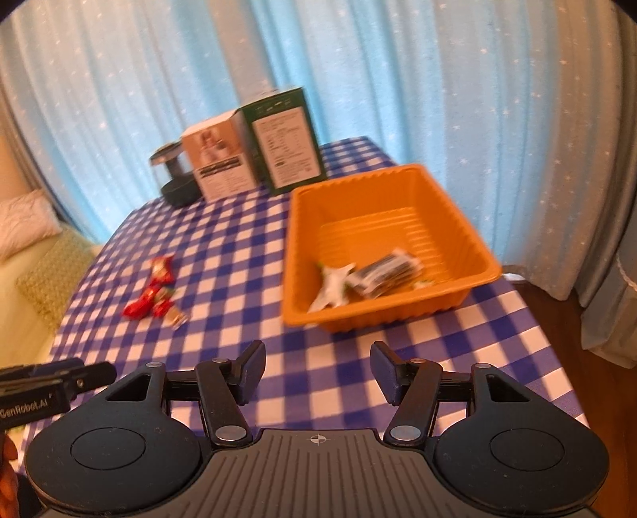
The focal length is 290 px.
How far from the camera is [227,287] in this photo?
1.412ft

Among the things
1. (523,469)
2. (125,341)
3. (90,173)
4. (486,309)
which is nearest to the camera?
(523,469)

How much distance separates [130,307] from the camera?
0.416 metres

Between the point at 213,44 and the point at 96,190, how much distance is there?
89.8 centimetres

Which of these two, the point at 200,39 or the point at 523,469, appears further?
the point at 200,39

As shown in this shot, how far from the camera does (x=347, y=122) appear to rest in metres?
0.770

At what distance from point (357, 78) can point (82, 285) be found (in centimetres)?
89.2

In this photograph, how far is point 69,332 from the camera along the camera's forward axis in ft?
1.478

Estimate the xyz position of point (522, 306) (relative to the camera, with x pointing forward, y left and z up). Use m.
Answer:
(0.277, -0.229, -0.034)

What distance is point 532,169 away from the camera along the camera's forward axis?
2.577 feet

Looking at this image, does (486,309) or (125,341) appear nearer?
(486,309)

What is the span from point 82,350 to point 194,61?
33.82 inches

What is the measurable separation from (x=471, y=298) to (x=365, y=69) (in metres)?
0.677

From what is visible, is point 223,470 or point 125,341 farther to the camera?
point 125,341

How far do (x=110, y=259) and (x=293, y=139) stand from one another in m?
0.532

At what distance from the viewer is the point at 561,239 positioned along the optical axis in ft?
2.894

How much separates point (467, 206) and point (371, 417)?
2.862 ft

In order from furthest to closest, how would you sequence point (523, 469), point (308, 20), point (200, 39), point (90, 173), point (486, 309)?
point (90, 173), point (200, 39), point (308, 20), point (486, 309), point (523, 469)

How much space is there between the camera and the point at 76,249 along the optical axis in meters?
1.084

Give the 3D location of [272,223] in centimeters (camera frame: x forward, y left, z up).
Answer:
(52.4, 8.0, 9.3)

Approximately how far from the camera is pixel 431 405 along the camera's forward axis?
6.7 centimetres

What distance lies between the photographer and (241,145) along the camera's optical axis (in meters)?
0.603

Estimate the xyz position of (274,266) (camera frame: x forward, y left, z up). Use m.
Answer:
(0.439, 0.064, 0.014)
